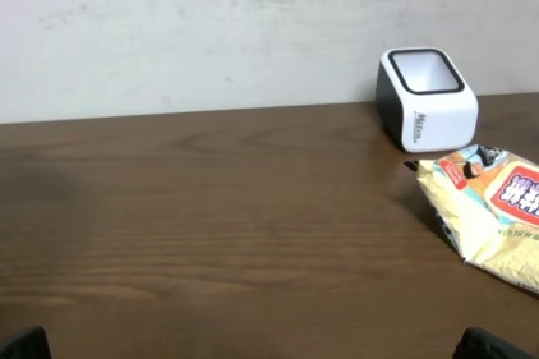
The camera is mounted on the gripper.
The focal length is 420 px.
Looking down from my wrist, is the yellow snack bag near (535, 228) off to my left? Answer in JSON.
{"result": false}
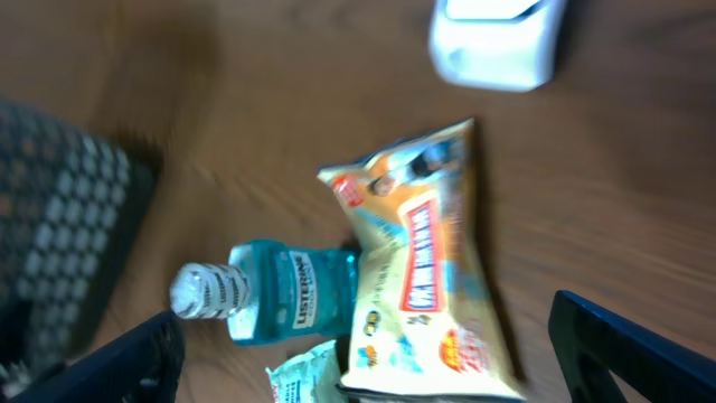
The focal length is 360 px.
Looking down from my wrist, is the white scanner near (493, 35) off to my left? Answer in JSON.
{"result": false}
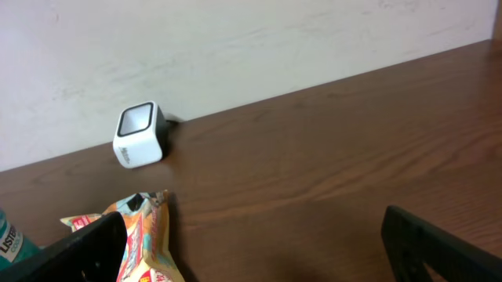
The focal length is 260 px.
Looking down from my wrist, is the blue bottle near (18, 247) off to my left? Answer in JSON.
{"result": true}
